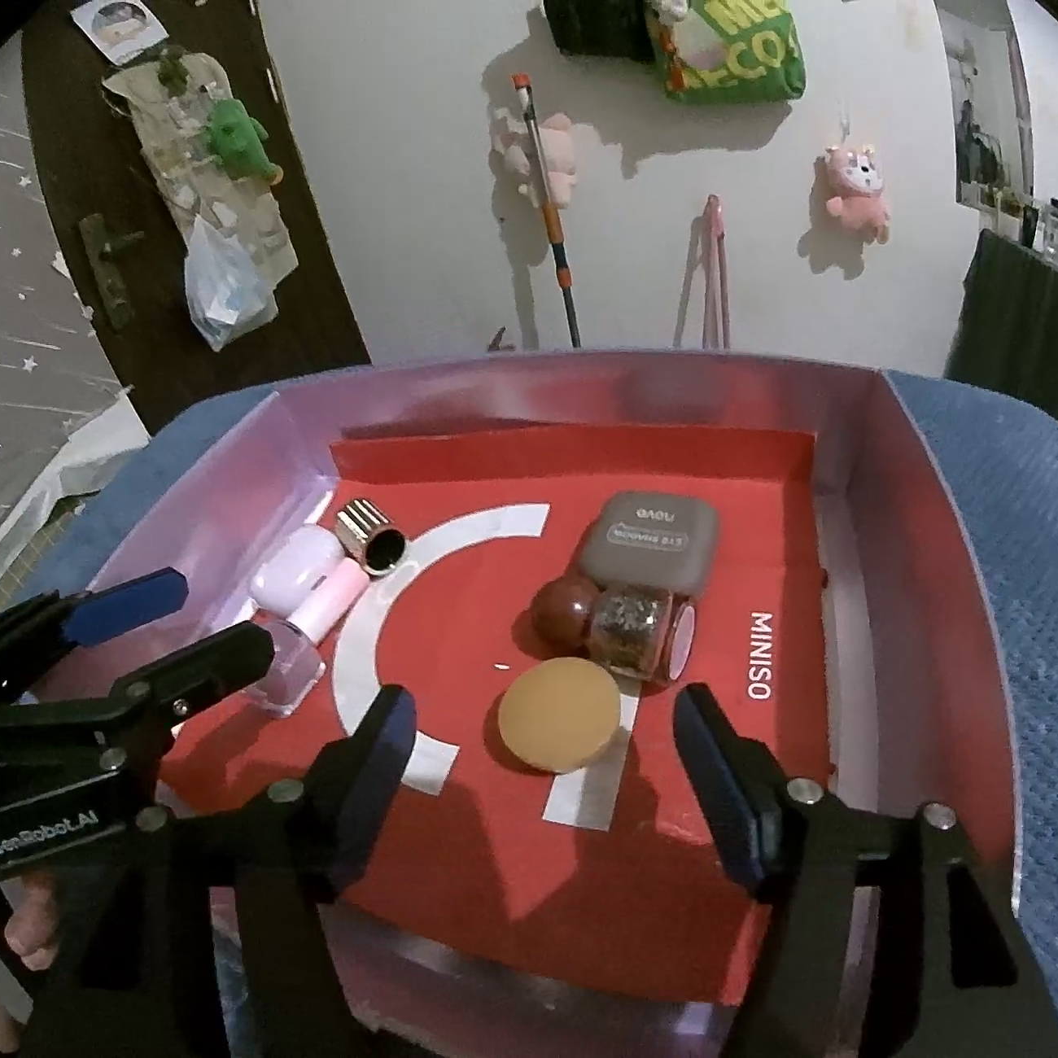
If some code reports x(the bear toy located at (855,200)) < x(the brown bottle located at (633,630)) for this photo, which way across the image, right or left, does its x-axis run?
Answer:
left
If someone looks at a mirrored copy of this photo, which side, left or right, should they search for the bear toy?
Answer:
left
